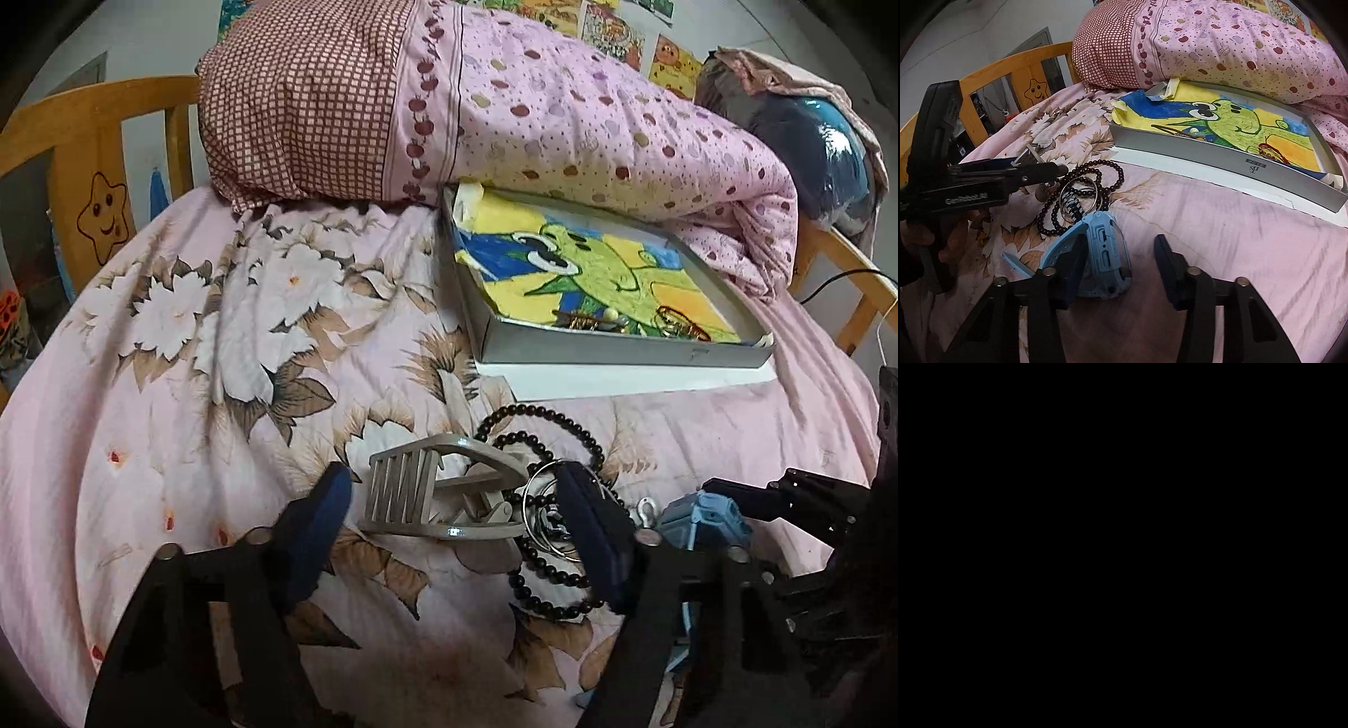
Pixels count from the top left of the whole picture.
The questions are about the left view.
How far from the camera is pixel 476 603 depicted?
112 millimetres

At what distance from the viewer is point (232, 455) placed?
128 mm

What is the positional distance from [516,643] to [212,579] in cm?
10.8

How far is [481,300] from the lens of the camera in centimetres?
19.5

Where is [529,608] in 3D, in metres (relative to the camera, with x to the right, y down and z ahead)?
(0.032, 0.092, 0.113)

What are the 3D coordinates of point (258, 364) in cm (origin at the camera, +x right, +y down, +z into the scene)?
(-10.4, -0.7, 16.6)

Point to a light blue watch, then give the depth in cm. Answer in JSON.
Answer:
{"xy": [702, 519], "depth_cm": 11.2}

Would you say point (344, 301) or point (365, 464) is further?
point (344, 301)

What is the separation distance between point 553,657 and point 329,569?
0.310 ft

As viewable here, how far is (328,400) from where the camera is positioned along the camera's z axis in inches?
6.36

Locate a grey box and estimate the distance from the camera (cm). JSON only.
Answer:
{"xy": [618, 342], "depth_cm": 20.5}

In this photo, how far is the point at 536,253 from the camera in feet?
1.062

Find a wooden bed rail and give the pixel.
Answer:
[84, 168]

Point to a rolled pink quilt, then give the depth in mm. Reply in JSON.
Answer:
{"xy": [561, 124], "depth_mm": 268}

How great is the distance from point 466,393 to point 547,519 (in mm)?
79

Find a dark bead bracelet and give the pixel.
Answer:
(537, 446)

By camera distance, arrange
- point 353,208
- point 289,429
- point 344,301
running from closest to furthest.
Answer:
point 289,429
point 344,301
point 353,208

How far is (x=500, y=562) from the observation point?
12.6 cm

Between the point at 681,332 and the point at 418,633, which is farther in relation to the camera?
the point at 681,332

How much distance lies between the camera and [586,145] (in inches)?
11.07

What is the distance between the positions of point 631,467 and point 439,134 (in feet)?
1.050

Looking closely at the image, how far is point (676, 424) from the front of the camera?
0.189 metres
